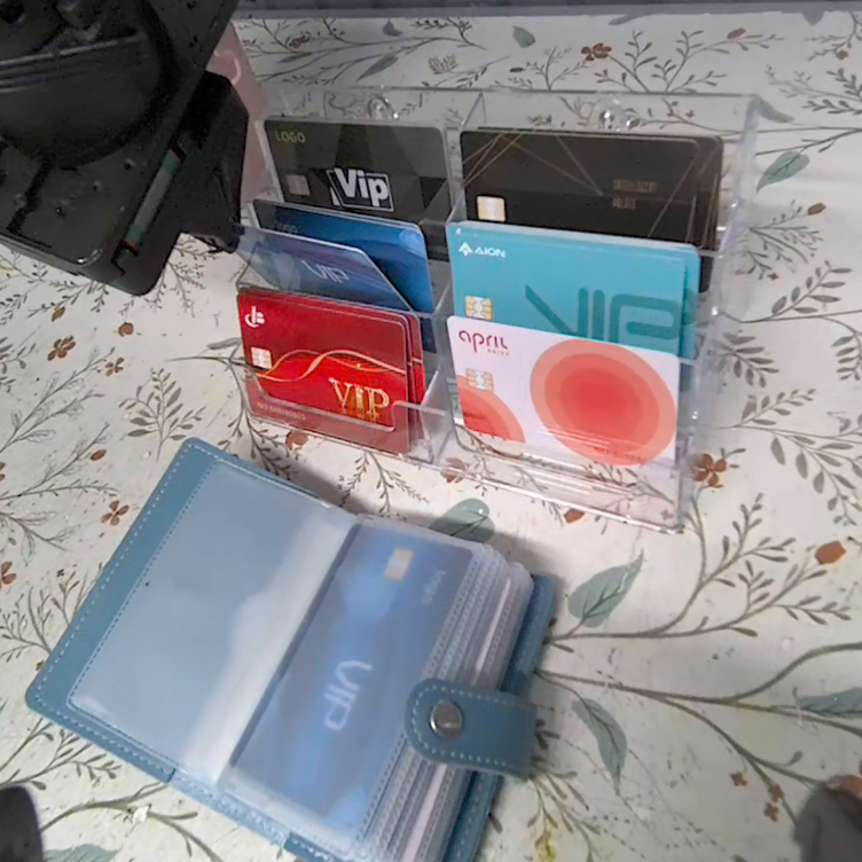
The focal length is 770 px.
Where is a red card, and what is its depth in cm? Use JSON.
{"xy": [338, 362], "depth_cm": 32.4}
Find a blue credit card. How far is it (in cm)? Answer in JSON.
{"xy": [322, 739], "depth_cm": 23.4}
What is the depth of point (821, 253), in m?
0.33
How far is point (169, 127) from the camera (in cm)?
22.6
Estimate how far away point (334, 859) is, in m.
0.22
